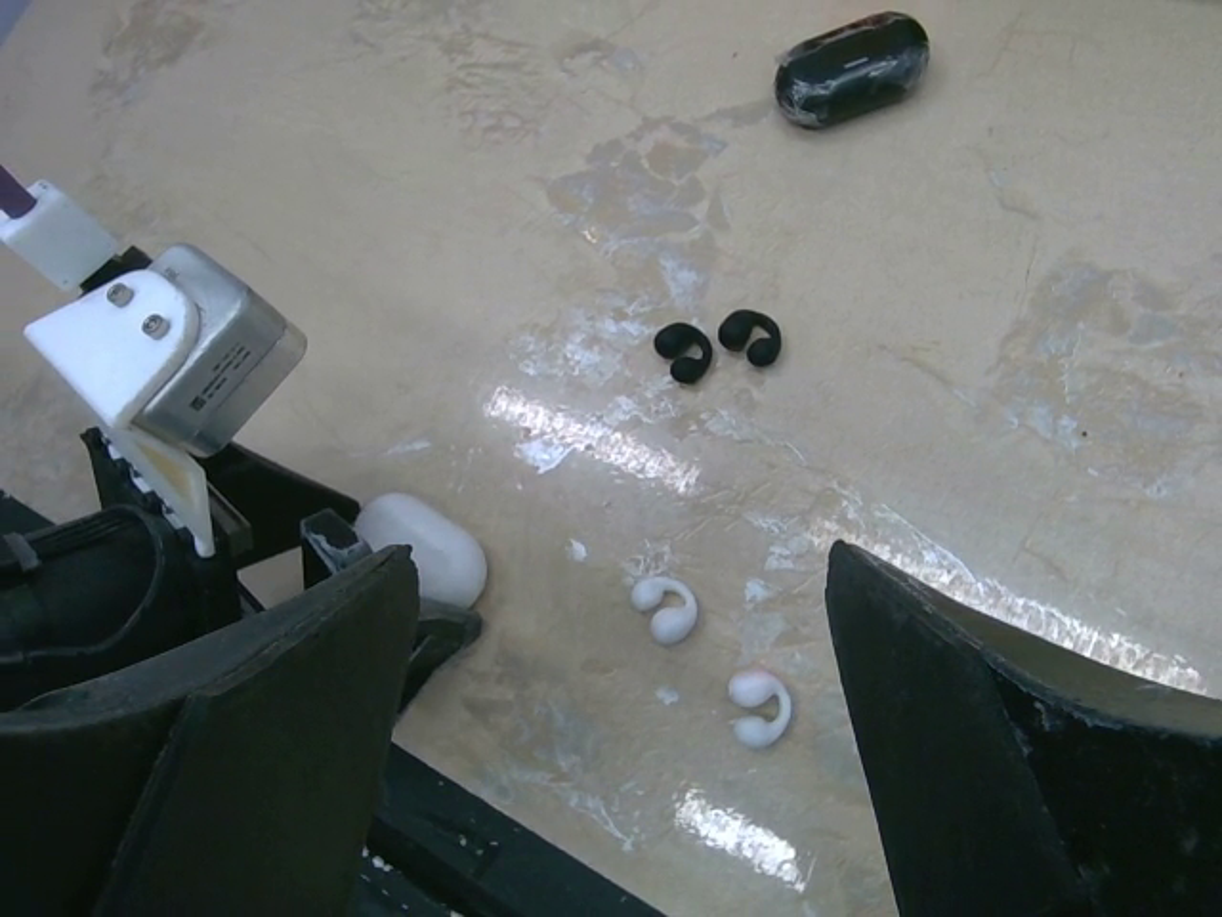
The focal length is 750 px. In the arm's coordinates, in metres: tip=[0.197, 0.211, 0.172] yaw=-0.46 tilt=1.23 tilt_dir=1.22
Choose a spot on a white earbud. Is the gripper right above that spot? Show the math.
White earbud: at (673, 625)
Where the gripper would land: (740, 643)
Error right in the image ≈ -0.024 m
Error up in the image ≈ 0.006 m
Image right, in the arm's axes = (cos(yaw), sin(yaw)) = (cos(-0.46), sin(-0.46)) = (0.896, -0.444)
Image up, in the arm's axes = (-sin(yaw), cos(yaw)) = (0.444, 0.896)
Move = error right × image right + error up × image up = -0.024 × (0.896, -0.444) + 0.006 × (0.444, 0.896) = (-0.019, 0.016) m
Target = tip + move = (0.197, 0.211) + (-0.019, 0.016) = (0.178, 0.227) m
Length of the move = √((-0.019)² + 0.016²) = 0.025 m
Lined up (within 0.02 m)? 0.025 ≥ 0.02, so no
